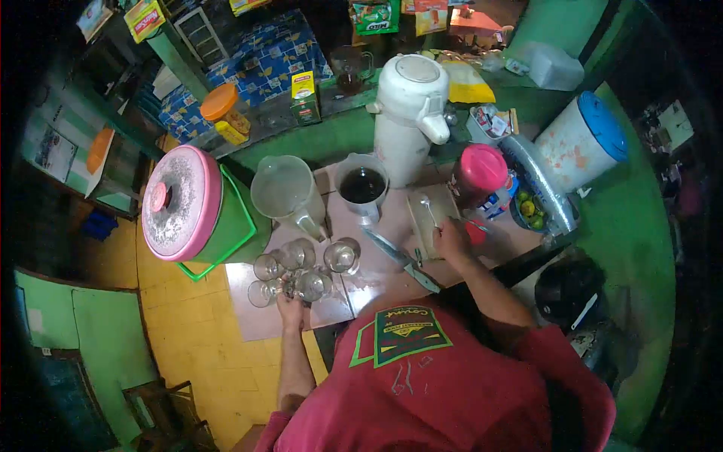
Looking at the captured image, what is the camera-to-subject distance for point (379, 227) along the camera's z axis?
0.718 meters

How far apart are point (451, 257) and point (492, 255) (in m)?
0.348

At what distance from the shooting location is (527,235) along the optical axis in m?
0.684

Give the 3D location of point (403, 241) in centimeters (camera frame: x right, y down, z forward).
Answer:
(10.8, 4.3, 72.3)

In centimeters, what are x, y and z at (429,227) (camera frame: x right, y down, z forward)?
(15.9, 0.0, 60.3)

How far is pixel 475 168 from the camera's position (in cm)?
50.7

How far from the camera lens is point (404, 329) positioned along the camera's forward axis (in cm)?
33.6

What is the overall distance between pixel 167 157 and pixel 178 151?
39 mm

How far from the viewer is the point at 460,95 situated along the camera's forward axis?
507mm

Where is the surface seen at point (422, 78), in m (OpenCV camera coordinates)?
(0.091, -0.254, 0.331)

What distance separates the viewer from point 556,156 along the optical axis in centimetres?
54.3

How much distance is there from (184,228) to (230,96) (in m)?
0.288

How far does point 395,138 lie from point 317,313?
52.5cm

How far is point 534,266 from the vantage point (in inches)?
49.06

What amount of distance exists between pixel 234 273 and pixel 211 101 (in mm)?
537

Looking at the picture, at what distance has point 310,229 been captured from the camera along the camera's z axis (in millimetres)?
503

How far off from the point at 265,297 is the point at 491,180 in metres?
0.697

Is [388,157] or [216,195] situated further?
[388,157]

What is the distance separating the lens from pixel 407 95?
340 millimetres
